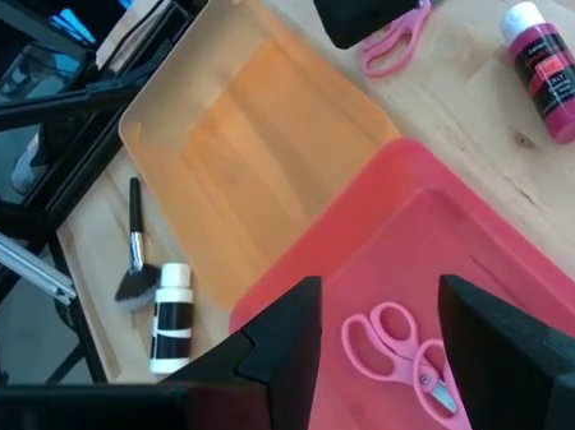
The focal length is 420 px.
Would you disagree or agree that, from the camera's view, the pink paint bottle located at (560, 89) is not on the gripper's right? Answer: disagree
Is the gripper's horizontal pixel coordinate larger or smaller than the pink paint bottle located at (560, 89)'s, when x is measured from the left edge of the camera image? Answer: smaller
